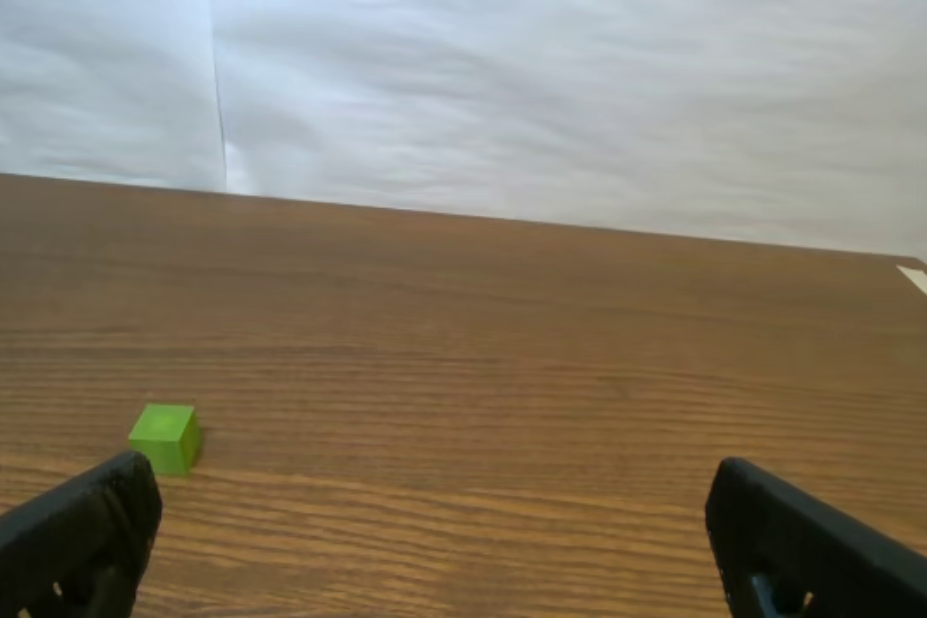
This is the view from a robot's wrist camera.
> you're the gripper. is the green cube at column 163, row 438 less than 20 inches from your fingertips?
Yes.
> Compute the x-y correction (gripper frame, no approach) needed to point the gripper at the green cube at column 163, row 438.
5.7 inches to the left, then 4.9 inches down.
